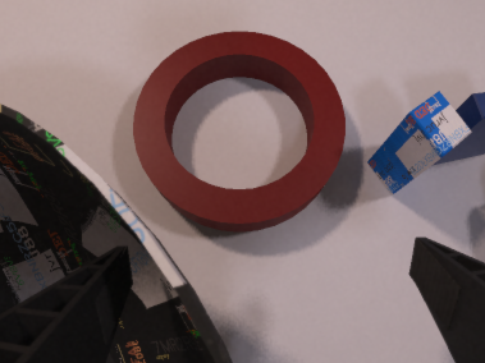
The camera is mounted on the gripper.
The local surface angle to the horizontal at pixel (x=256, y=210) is 0 deg.
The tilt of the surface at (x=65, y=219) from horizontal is 55 deg.
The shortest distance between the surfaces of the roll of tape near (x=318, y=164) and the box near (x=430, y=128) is 1.9 cm.
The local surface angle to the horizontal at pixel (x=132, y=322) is 45 deg.
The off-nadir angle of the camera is 17 deg.
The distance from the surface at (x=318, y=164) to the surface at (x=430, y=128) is 5.8 cm.
